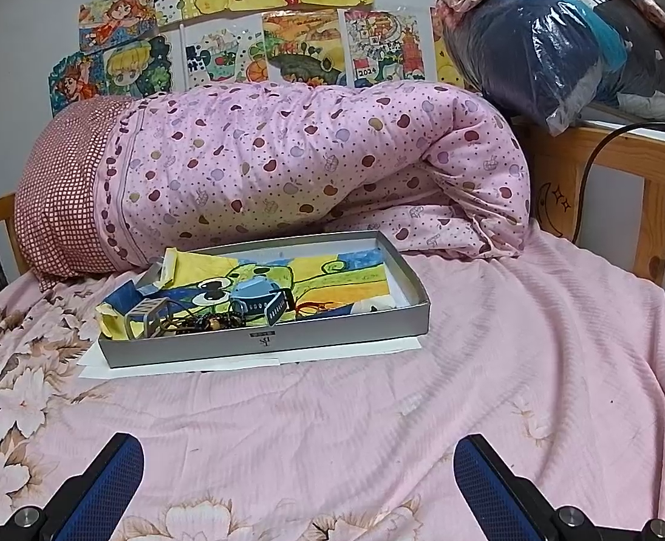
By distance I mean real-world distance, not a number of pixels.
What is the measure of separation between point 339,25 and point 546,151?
90.0cm

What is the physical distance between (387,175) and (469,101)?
17.2cm

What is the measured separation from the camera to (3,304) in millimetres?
468

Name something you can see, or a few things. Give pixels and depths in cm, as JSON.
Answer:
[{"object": "floral pink bedsheet", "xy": [518, 369], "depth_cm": 27.6}]

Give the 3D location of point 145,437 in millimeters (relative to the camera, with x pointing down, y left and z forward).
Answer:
(129, 148, 248)

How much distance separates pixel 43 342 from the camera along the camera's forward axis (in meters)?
0.40

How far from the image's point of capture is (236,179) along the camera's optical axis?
519 millimetres

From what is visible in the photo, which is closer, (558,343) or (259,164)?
(558,343)

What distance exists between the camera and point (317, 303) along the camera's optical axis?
1.421ft

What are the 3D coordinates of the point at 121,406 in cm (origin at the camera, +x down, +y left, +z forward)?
(11.7, 19.0, 28.1)

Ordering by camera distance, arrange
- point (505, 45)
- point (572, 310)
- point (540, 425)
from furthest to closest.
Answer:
1. point (505, 45)
2. point (572, 310)
3. point (540, 425)

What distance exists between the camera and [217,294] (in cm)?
48.7

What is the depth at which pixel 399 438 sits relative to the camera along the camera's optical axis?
0.767 feet

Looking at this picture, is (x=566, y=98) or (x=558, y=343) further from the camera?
(x=566, y=98)

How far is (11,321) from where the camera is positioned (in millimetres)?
433

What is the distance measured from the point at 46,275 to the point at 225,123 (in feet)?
1.47

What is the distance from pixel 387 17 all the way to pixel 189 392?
1339 millimetres

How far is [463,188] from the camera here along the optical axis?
520mm
